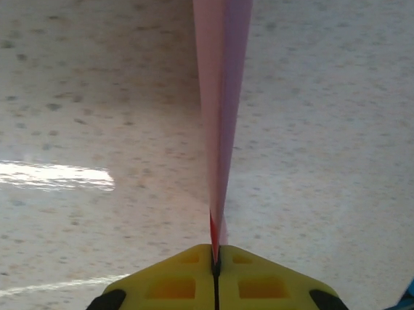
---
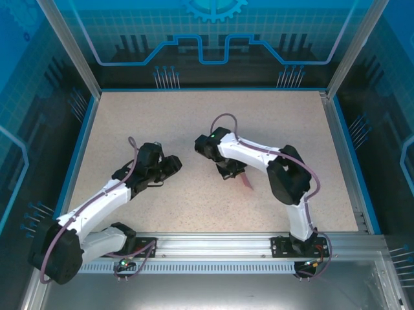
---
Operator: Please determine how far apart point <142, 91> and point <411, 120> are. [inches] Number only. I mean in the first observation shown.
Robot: 9.1
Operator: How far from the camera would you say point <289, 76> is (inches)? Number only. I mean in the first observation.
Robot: 6.5
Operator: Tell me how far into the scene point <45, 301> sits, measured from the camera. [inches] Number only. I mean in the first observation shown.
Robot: 6.2
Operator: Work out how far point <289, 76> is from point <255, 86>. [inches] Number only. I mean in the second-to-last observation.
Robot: 0.9
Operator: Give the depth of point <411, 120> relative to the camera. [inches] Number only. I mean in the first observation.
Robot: 9.4
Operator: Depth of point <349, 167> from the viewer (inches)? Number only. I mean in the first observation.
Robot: 9.0
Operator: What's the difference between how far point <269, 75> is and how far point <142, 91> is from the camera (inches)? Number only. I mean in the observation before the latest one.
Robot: 1.0
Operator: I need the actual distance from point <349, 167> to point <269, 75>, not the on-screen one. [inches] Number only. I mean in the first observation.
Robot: 4.7
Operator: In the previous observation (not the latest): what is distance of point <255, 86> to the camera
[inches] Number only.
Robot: 6.2
